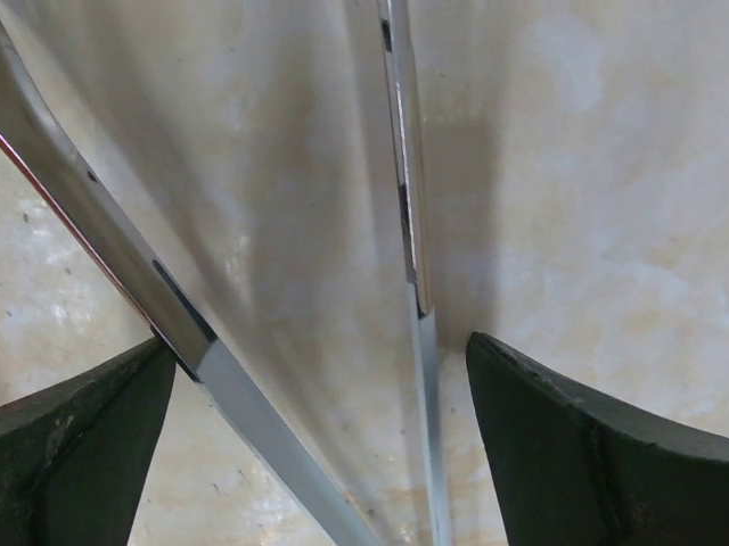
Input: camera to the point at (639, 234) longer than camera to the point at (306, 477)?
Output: no
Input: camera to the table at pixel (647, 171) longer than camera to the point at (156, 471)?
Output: no
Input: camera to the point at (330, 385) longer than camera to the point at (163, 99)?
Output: yes
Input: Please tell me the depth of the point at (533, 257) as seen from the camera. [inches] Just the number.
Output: 5.7
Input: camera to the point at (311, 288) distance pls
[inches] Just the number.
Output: 5.6
